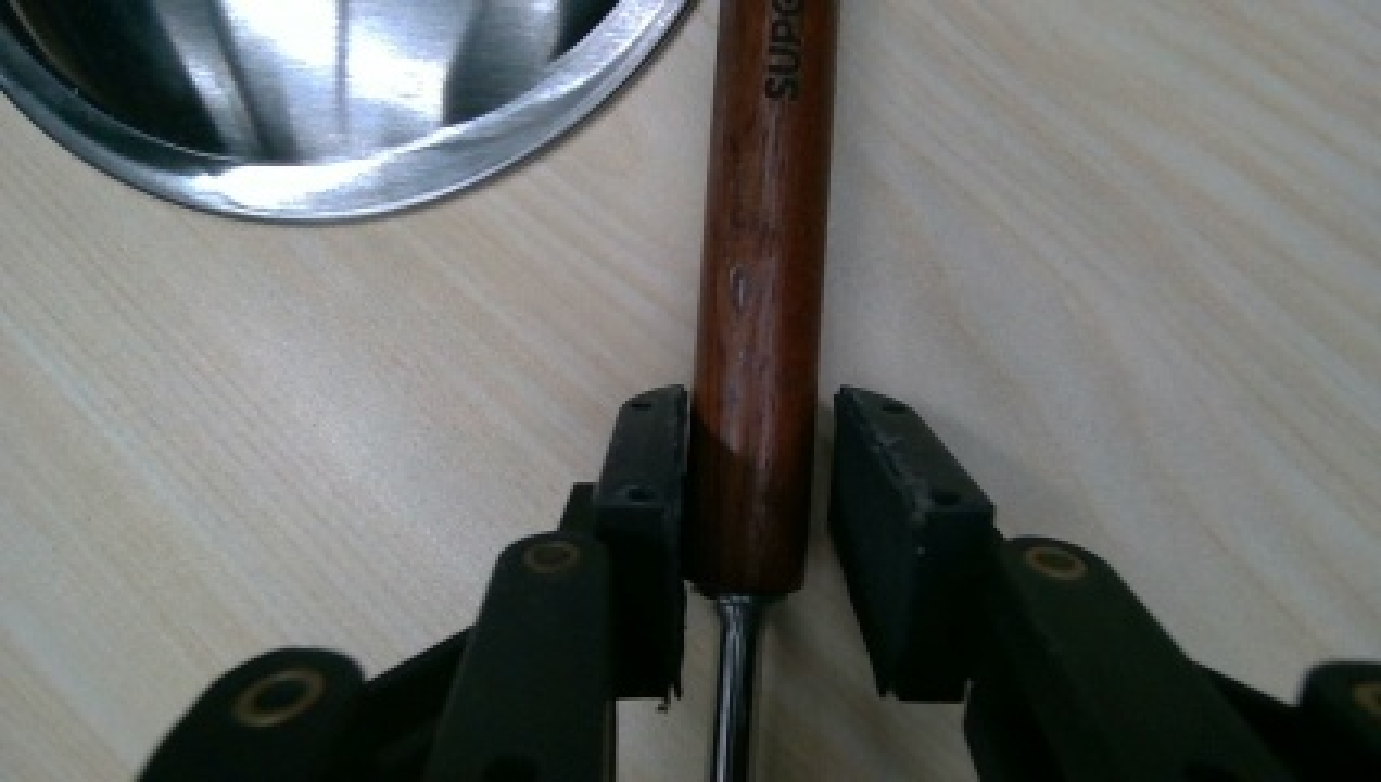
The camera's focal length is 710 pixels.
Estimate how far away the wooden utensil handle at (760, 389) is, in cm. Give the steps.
Physical size ≈ 1.5 cm
Edges: (696, 386), (817, 393)
Size in pixels = sqrt((817 - 696)^2 + (393 - 386)^2) = 121 px
Distance from the camera = focal length * physical size / size in pixels = 710 * 1.5 / 121 = 8.8 cm
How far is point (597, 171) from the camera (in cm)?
12.1
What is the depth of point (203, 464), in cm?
12.1
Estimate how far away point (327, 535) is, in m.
0.12
